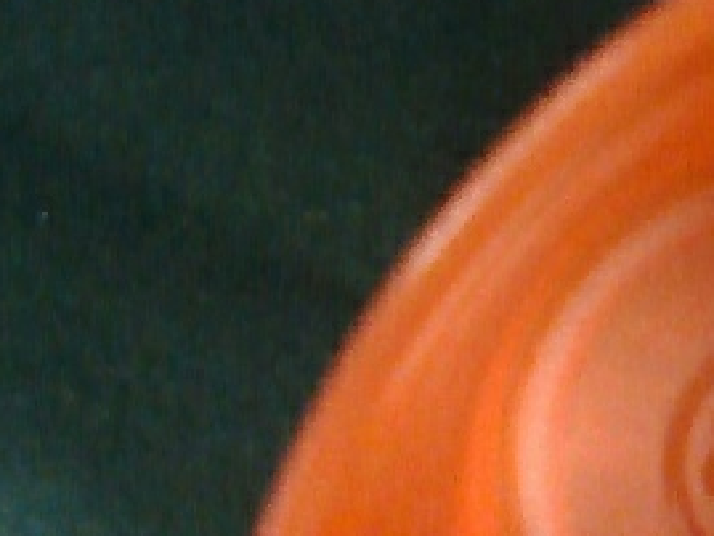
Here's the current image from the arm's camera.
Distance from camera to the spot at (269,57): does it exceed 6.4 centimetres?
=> yes
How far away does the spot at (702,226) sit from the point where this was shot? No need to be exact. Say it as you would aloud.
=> thirteen centimetres
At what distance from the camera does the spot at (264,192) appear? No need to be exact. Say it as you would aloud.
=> fourteen centimetres
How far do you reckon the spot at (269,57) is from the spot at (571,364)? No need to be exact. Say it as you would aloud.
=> four centimetres
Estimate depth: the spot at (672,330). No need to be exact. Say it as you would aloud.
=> fourteen centimetres
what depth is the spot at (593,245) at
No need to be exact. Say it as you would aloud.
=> thirteen centimetres
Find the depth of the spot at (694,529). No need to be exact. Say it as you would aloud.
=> fourteen centimetres
